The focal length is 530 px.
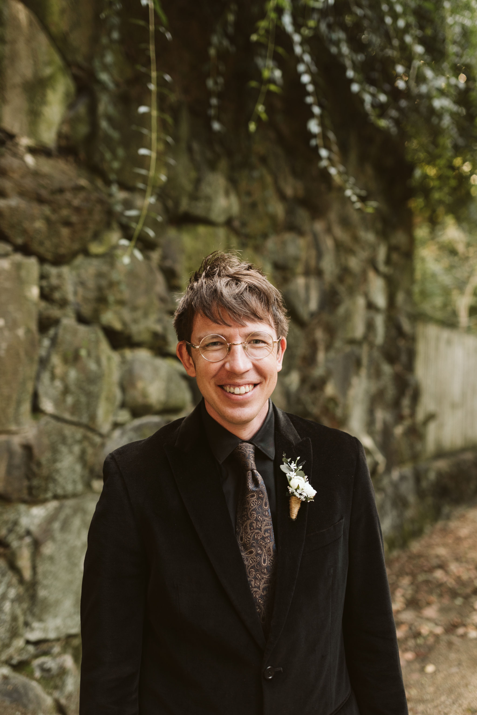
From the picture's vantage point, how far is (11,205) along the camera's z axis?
1.99 meters

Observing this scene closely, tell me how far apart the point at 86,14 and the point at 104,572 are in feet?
7.36

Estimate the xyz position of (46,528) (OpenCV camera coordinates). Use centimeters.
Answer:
(-77, 69, 212)

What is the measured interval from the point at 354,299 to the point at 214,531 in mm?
3256

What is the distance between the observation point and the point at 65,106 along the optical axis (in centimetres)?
221

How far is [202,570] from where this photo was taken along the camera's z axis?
120 cm

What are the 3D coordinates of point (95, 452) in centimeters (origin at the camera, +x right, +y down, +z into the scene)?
(-64, 42, 235)

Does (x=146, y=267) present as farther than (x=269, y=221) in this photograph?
No

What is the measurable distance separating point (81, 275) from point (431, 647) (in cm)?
287

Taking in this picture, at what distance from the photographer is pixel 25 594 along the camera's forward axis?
2.03m

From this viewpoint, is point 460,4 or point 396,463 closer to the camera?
point 460,4

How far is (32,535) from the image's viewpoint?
6.79ft

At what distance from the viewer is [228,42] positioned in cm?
279

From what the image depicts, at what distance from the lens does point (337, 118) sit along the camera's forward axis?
3777 mm

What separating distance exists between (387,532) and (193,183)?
3182 mm

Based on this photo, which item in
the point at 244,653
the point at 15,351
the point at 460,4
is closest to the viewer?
the point at 244,653

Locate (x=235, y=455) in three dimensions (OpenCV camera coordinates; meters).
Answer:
(-0.01, 0.24, 1.30)

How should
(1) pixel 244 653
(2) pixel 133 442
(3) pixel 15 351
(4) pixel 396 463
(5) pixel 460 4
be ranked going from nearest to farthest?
(1) pixel 244 653, (2) pixel 133 442, (3) pixel 15 351, (5) pixel 460 4, (4) pixel 396 463

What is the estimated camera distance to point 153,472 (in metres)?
1.29

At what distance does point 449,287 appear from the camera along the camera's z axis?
1079 cm

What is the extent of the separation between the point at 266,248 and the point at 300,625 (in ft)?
8.27

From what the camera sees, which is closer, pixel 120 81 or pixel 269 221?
pixel 120 81

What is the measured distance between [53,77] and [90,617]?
2017 mm
